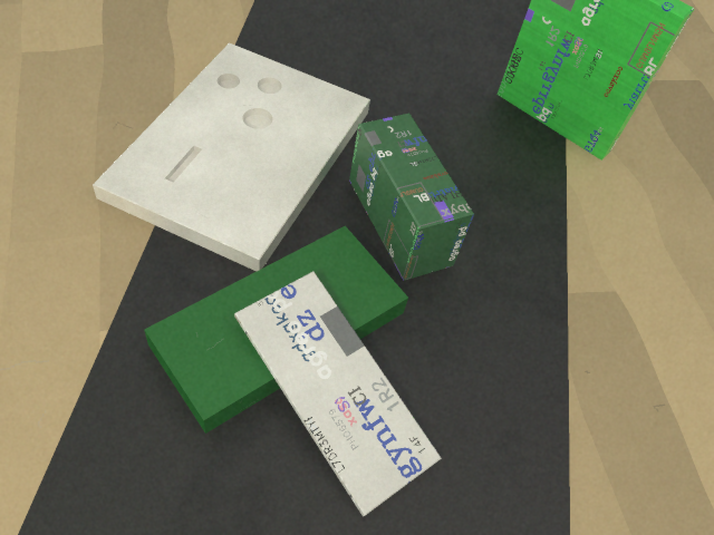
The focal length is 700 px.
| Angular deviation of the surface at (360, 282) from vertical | 90° |
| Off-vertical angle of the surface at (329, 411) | 78° |
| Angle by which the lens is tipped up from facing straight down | 36° |
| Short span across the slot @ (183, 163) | 5 mm |
